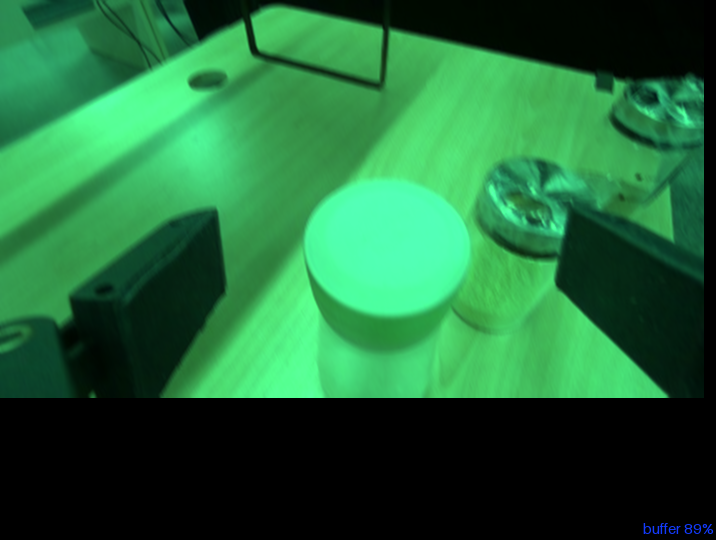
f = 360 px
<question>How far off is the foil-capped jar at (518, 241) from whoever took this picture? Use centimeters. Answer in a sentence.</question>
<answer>Seen from the camera, the foil-capped jar at (518, 241) lies at a depth of 23.3 cm.</answer>
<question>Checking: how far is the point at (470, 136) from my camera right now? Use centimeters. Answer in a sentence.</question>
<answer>Relative to the camera, the point at (470, 136) sits at a depth of 49.5 cm.</answer>
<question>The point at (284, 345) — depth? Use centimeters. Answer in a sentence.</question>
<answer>The distance from the camera to the point at (284, 345) is 30.0 cm.</answer>
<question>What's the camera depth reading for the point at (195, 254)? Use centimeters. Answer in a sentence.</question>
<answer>The distance between the camera and the point at (195, 254) comes out to 7.9 cm.</answer>
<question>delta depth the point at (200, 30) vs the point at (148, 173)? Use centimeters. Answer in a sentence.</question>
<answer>Measured from the camera, the point at (200, 30) sits behind the point at (148, 173) by 98.2 cm.</answer>
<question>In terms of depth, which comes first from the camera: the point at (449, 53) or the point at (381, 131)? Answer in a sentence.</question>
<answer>Checking the point at (449, 53) against the point at (381, 131), the one with less depth is the point at (381, 131).</answer>
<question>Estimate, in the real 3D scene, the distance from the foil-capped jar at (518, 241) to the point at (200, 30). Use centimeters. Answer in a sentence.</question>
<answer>Taking depth into account, the foil-capped jar at (518, 241) and the point at (200, 30) are 155.8 cm apart.</answer>
